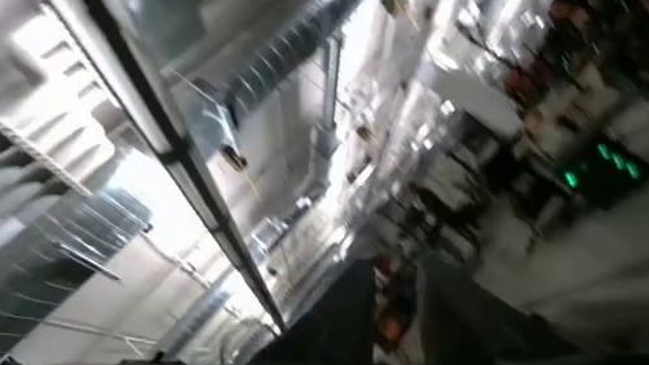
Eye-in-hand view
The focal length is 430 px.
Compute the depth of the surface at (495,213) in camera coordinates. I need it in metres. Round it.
Approx. 4.21 metres.

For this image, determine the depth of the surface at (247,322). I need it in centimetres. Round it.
Approx. 438 centimetres.

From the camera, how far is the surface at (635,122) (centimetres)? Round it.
Approx. 318 centimetres.

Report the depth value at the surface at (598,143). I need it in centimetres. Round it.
Approx. 326 centimetres.

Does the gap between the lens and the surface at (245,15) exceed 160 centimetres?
Yep.

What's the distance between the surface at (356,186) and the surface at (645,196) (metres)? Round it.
Approx. 2.72 metres.

